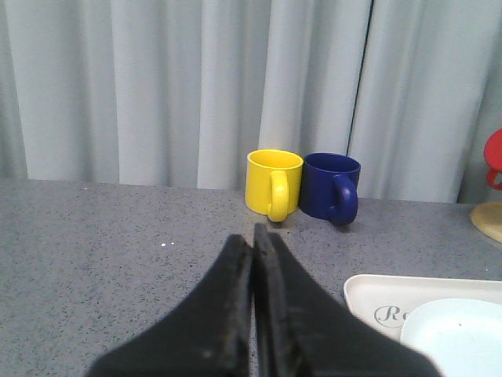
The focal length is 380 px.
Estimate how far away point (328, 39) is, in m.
0.600
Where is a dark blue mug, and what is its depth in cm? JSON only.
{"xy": [330, 174], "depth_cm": 57.0}
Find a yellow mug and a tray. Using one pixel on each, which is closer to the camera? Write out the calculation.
Yellow mug: at (274, 169), depth ≈ 57.2 cm
Tray: at (380, 300), depth ≈ 42.8 cm
Depths: 42.8 < 57.2
Answer: tray
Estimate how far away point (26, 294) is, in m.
0.407
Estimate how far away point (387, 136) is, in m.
0.657
